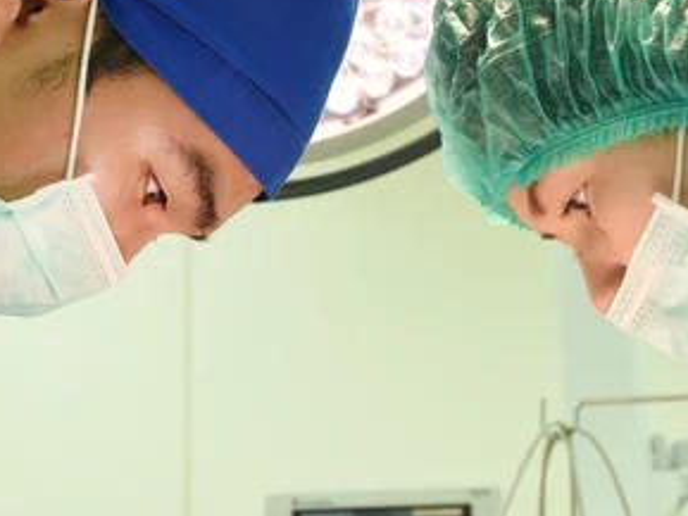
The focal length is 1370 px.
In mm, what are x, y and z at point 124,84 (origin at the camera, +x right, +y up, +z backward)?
(-178, 141, -1103)

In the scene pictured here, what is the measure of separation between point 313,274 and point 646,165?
2.08m

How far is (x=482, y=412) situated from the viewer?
3.21 m

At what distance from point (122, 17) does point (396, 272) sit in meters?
2.26

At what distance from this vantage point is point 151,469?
3.12 metres

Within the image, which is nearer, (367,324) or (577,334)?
(577,334)

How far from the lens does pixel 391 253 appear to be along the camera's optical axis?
3.34 metres

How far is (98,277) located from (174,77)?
0.59 feet

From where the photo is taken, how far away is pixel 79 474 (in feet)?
10.2

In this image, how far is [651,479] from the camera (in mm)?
2104

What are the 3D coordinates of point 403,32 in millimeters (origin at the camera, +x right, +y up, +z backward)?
(55, 211, -1293)

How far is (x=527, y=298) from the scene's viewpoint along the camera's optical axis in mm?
3296

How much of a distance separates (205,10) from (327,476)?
2.18 m

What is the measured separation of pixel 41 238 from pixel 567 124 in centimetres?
49

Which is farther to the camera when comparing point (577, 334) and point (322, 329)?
point (322, 329)

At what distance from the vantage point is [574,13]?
1.22 meters

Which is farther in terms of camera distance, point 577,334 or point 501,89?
point 577,334

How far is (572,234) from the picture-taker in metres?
1.33

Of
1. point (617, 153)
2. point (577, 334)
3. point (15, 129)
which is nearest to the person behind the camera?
point (15, 129)

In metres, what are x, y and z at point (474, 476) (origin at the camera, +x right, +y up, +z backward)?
(0.30, -0.50, -3.16)

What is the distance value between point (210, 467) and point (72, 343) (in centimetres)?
44

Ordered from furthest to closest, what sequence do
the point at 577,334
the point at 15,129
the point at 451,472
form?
1. the point at 451,472
2. the point at 577,334
3. the point at 15,129

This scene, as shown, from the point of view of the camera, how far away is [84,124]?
1095mm
